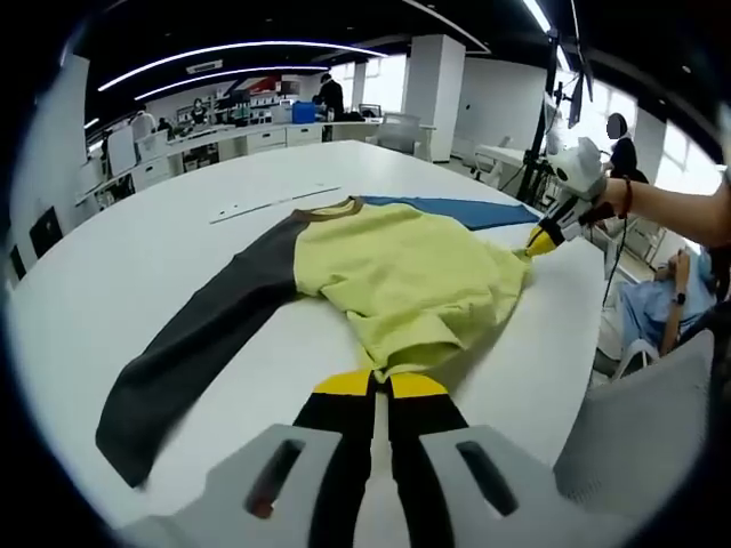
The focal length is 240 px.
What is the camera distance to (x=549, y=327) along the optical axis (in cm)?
23.9

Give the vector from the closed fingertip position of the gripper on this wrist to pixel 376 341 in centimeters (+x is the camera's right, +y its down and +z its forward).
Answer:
(0.2, 0.9, 6.9)

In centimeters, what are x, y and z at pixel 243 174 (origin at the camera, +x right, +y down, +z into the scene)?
(-40.1, -28.8, 60.9)

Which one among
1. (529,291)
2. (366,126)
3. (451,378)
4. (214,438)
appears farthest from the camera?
(366,126)

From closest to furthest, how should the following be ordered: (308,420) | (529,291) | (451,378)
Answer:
1. (308,420)
2. (451,378)
3. (529,291)

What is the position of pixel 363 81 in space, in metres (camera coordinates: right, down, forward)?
(-0.337, -4.965, 4.955)

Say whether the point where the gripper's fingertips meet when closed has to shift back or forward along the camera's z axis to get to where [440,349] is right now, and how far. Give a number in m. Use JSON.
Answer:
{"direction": "forward", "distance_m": 0.055}

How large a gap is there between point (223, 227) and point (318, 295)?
252 millimetres

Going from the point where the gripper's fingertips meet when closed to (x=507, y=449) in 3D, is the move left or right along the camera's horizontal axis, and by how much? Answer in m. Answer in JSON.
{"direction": "right", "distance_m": 0.040}

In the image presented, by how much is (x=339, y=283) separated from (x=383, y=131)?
285.2cm

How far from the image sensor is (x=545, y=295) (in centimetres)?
28.7

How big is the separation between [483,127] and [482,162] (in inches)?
81.95

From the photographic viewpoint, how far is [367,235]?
0.351 m

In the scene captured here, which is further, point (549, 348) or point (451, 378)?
point (549, 348)

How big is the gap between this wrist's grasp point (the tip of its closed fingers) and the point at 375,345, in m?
0.068

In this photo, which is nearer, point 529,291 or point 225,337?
point 225,337

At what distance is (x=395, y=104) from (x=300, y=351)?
231.11 inches

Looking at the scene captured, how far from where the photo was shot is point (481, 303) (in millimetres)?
212

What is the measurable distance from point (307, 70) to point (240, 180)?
279.61 inches

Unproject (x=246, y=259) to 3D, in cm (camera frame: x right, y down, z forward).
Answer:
(-17.6, -1.3, 29.2)

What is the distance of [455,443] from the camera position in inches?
2.12

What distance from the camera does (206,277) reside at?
259 mm

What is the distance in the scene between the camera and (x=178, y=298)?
225 mm

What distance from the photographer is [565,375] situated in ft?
0.606

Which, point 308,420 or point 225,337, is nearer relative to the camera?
point 308,420

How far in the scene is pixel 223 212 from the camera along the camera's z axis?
401 mm

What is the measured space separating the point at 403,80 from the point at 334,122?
3479mm
